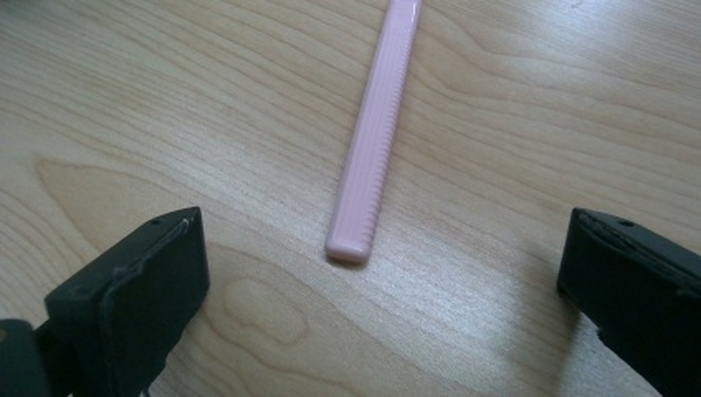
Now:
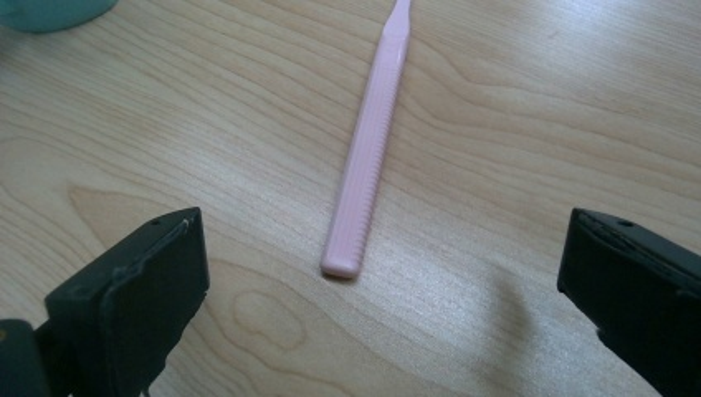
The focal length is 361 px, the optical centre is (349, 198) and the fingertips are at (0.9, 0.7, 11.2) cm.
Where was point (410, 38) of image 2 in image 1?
[422, 6]
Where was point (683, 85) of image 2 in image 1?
out of view
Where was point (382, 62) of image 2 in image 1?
[391, 33]
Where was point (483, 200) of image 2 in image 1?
[507, 178]
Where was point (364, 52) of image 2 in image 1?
[371, 18]
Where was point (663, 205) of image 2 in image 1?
out of view
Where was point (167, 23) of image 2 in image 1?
out of view
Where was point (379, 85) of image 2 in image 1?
[388, 58]
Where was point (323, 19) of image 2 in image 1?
out of view
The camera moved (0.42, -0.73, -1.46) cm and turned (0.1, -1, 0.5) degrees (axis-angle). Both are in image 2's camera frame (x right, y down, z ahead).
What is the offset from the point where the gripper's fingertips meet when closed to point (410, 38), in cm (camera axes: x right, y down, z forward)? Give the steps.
Same point in image 1: (422, 6)
Lens distortion: small
Without the rotation = (422, 6) rotated by (-0.1, 1, -0.5) degrees = (427, 5)
Shift in y = 5 - 38 = -33 px
Pixels from centre = 5 - 198 = -193 px
Depth = (focal length * move down - pixels from centre * move ahead) / shift = (361 * (-0.73) - (-193) * (-1.46)) / (-33) = (-263.53 - 281.78) / (-33) = -545.31 / (-33) = 16.5 cm
Right of the camera = (x - centre x) * depth / focal length = (410 - 349) * 16.5 / 361 = 2.8 cm
Down from the camera = (y - centre y) * depth / focal length = (38 - 198) * 16.5 / 361 = -7.3 cm
From the fingertips = (right, down, depth) - fingertips = (2.8, -7.3, 16.5) - (0.9, 0.7, 11.2) = (1.9, -8.0, 5.3) cm
Between the fingers? no
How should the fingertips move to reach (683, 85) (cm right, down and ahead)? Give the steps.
Same point in image 1: out of view, so can't triangulate
Depth ≈ 14.8 cm
Right of the camera = (x - centre x) * depth / focal length = (683 - 349) * 14.8 / 361 = 13.7 cm
Down from the camera = (y - centre y) * depth / focal length = (85 - 198) * 14.8 / 361 = -4.6 cm
From the fingertips = (right, down, depth) - fingertips = (13.7, -4.6, 14.8) - (0.9, 0.7, 11.2) = (12.8, -5.3, 3.6) cm
Between the fingers? no
